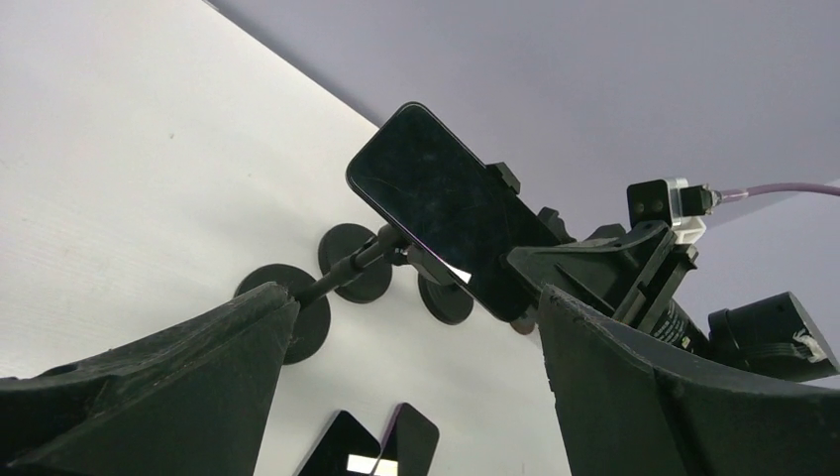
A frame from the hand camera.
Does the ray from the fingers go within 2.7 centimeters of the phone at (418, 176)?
nope
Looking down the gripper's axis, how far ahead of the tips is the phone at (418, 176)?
~0.113 meters
